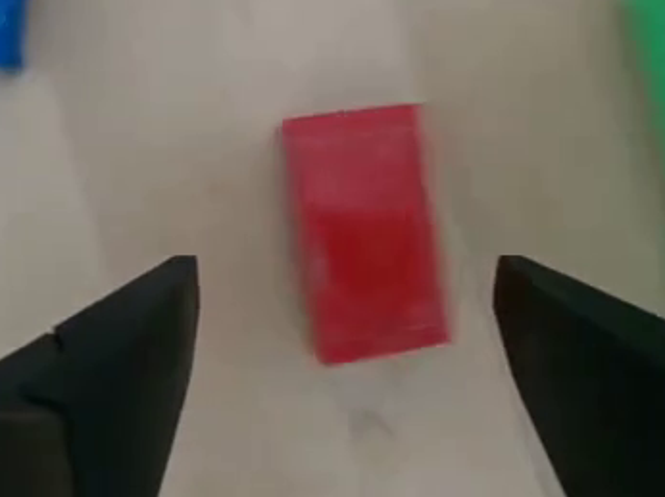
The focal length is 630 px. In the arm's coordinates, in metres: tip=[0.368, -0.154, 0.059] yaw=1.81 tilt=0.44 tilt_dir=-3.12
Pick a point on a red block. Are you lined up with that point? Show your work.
Red block: pixel (368, 231)
Going straight down, the gripper lands at: (312, 262)
Gap right in the picture: about 0.013 m
Gap up in the picture: about 0.008 m
Picture right, in the arm's axes = (cos(yaw), sin(yaw)) = (cos(1.81), sin(1.81)) = (-0.237, 0.972)
Picture up, in the arm's axes = (-sin(yaw), cos(yaw)) = (-0.972, -0.237)
Move = gap right * picture right + gap up * picture up = 0.013 * (-0.237, 0.972) + 0.008 * (-0.972, -0.237) = (-0.011, 0.011) m
Target = tip + move = (0.368, -0.154) + (-0.011, 0.011) = (0.357, -0.143) m
Length of the move = sqrt((-0.011)^2 + 0.011^2) = 0.016 m
Lined up (within 0.02 m)? 0.016 < 0.02, so yes
